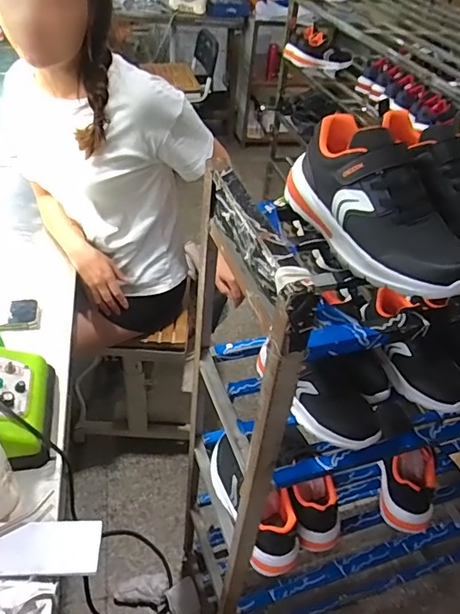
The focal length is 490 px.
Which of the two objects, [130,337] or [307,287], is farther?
[130,337]

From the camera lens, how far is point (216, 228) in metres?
0.587

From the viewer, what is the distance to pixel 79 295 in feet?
3.650

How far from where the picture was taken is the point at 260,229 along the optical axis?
0.468 meters

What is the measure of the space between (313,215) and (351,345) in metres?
0.191

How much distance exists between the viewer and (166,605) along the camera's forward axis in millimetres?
1207

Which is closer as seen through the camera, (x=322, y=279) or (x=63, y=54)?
(x=322, y=279)

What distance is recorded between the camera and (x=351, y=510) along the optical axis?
1532 millimetres

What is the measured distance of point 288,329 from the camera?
419mm

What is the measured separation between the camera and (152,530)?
4.539ft

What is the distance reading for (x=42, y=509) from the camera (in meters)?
0.647

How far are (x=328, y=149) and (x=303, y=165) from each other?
4.4 cm

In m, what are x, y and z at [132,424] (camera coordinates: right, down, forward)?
(-0.309, 0.373, 1.515)

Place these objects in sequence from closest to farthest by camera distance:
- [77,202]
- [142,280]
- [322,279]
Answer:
[322,279] → [77,202] → [142,280]

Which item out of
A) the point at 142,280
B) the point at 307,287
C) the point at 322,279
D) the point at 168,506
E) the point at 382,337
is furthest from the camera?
the point at 168,506

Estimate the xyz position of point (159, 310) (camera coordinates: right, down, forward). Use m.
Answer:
(-0.199, 0.012, 1.364)

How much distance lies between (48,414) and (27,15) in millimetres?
634

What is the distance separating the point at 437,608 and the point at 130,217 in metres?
1.355

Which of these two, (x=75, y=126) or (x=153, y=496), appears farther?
(x=153, y=496)

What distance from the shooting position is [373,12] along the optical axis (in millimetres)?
2281

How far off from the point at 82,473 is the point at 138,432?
8.41 inches

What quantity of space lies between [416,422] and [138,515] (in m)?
0.854

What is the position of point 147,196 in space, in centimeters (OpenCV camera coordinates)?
(-18.1, -24.0, 107.6)
